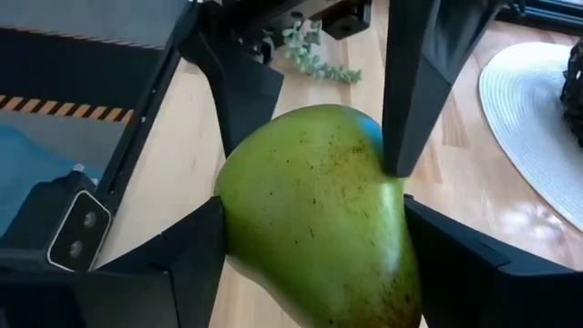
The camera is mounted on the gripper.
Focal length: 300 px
(1) how far away is the surface at (37, 217) from the camera in this shot
Solution: About 155 mm
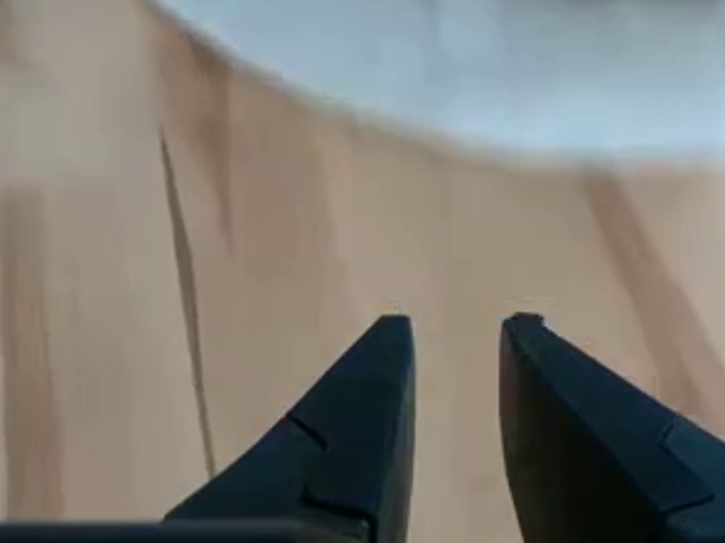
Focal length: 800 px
(2) how far away is the surface at (242, 367) from the camera in this shot
Solution: About 205 mm
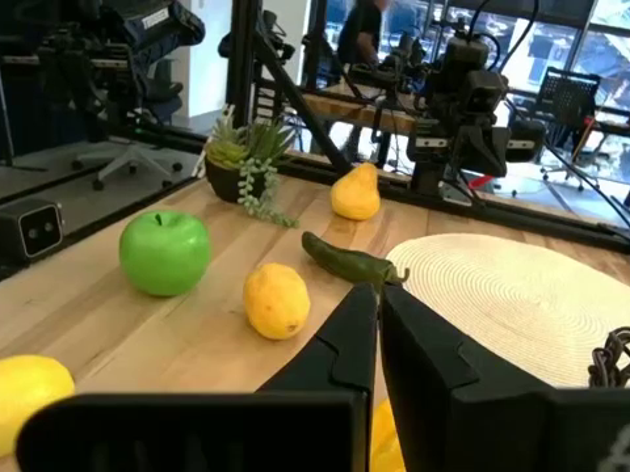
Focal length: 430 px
(3) how far away is the surface at (250, 253) from the camera in this shot
Solution: About 510 mm
